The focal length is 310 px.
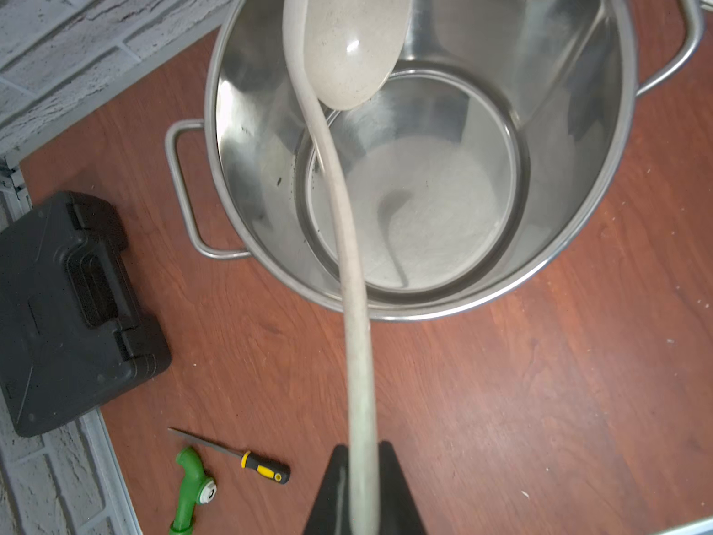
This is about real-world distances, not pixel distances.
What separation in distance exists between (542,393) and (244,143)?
1.193ft

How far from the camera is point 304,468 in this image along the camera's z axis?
1.184 feet

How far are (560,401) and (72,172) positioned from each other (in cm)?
67.5

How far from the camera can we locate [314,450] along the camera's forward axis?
36.0 cm

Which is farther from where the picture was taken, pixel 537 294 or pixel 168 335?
pixel 168 335

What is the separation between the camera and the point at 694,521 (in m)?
0.285

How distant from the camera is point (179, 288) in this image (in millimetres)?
403

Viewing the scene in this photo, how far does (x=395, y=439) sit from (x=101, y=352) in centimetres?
33.8

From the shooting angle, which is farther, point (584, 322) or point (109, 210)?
point (109, 210)

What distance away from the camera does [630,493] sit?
29.7 centimetres

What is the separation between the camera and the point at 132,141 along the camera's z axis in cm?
43.1

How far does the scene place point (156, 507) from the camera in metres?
0.394

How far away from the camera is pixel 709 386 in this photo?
288mm

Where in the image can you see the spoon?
(353, 53)

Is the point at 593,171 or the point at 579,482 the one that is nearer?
the point at 593,171

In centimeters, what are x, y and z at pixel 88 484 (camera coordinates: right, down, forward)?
(-37.9, 28.8, 43.6)

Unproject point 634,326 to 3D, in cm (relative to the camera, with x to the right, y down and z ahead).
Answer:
(28.3, 5.6, 30.3)

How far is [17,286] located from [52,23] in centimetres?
29.0
